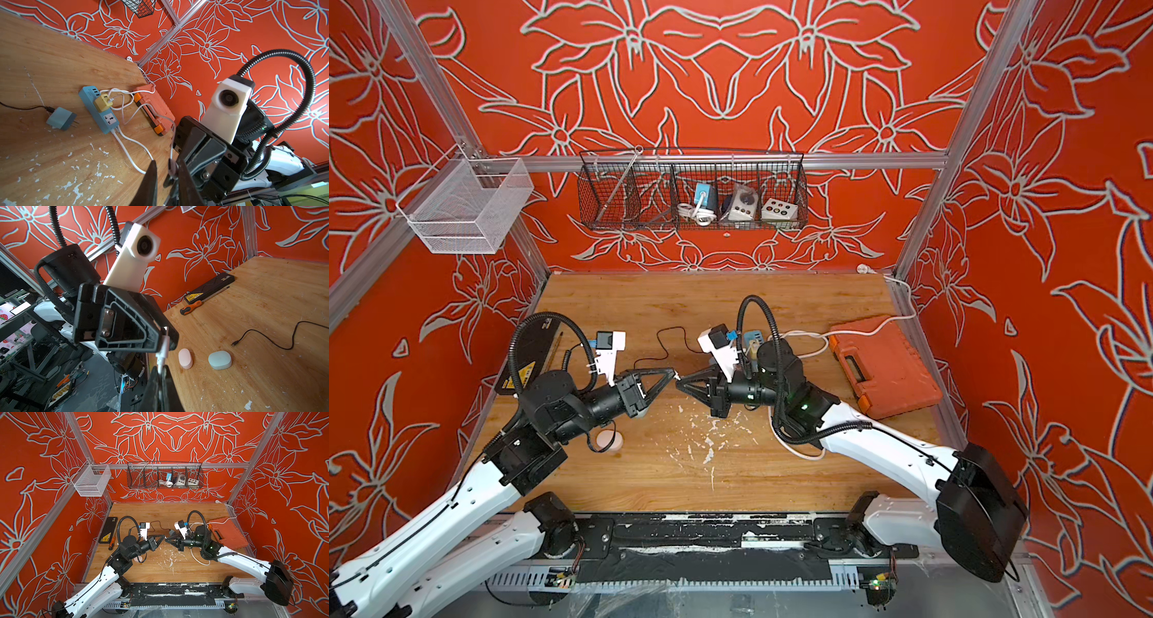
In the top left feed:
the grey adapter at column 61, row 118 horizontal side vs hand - Left.
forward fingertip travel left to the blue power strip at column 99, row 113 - 24.8 cm.
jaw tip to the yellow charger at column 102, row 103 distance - 32.8 cm.
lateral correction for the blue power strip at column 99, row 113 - Left.
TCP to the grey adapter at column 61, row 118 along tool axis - 17.1 cm.
